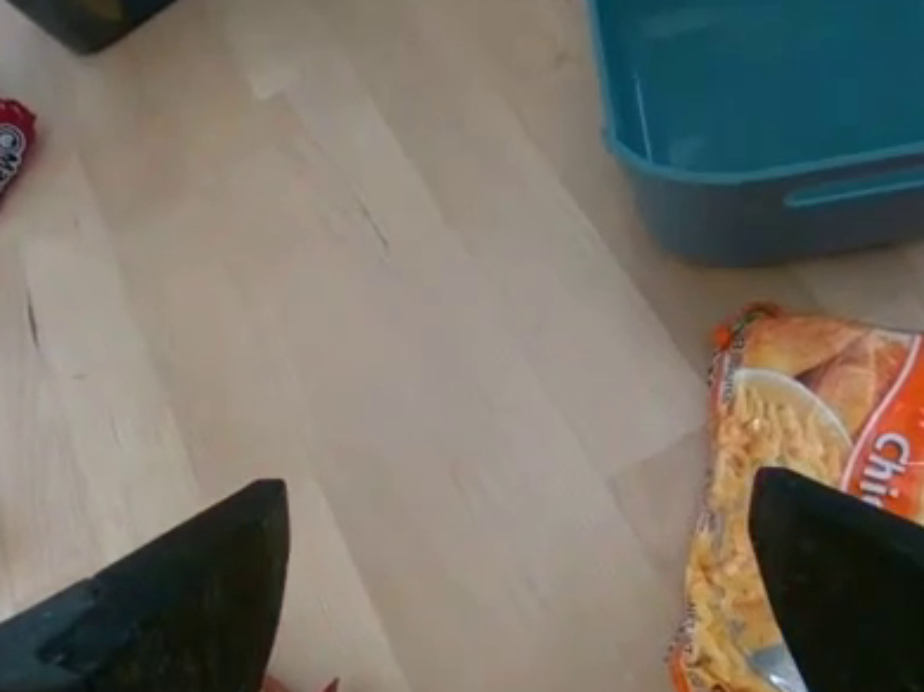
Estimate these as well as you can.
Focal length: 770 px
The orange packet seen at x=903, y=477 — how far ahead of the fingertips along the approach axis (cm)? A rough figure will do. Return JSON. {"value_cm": 9}
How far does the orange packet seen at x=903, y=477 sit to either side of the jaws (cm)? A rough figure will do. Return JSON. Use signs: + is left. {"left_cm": -12}
